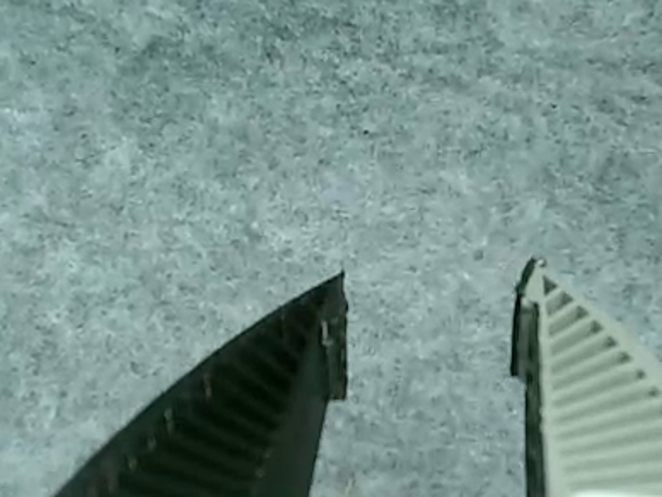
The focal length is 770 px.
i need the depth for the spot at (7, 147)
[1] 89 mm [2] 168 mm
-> 2
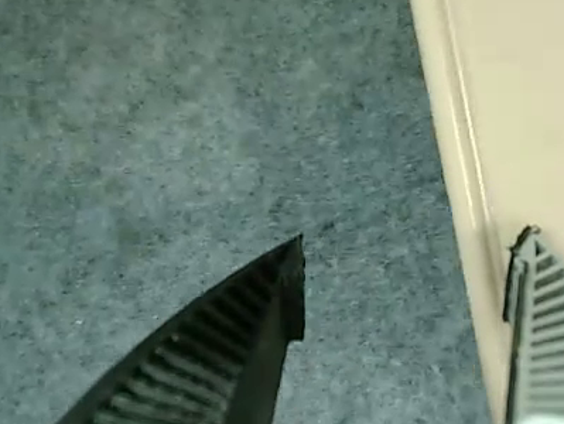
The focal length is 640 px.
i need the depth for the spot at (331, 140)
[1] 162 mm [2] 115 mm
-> 1
